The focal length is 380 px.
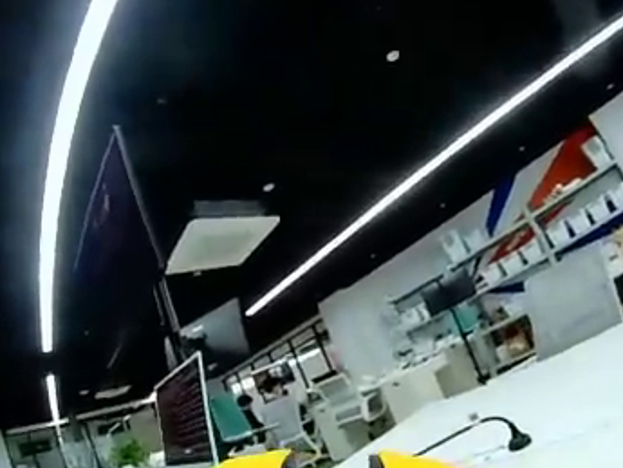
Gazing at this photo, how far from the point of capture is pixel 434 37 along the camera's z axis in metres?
2.614

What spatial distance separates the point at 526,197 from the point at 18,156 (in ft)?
17.988

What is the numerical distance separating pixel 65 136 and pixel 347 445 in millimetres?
3644

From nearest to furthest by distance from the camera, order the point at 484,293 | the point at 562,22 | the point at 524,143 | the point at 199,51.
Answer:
the point at 199,51
the point at 562,22
the point at 524,143
the point at 484,293

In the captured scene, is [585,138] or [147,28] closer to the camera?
[147,28]

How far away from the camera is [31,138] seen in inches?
76.21

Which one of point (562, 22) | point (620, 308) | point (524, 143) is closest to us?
point (620, 308)

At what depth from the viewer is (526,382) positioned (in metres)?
0.780

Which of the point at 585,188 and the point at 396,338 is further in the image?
the point at 396,338

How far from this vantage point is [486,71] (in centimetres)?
313.1

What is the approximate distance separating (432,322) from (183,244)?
3549mm

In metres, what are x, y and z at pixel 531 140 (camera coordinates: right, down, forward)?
(2.867, -1.331, 4.334)

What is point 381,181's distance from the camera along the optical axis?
13.776 feet

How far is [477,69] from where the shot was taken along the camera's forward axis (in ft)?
10.146

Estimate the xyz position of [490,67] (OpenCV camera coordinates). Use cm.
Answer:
(165.2, -163.8, 309.9)

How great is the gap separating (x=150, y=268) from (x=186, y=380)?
27.0 centimetres

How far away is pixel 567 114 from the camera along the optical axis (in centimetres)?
396.7

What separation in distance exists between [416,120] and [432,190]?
1543 millimetres

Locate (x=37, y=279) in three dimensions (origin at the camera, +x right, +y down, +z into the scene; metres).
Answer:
(-2.731, 0.348, 3.041)

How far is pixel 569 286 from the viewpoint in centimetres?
125.4

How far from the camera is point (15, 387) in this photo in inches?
156.00

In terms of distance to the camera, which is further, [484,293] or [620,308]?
[484,293]

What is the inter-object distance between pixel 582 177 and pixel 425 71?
2721mm
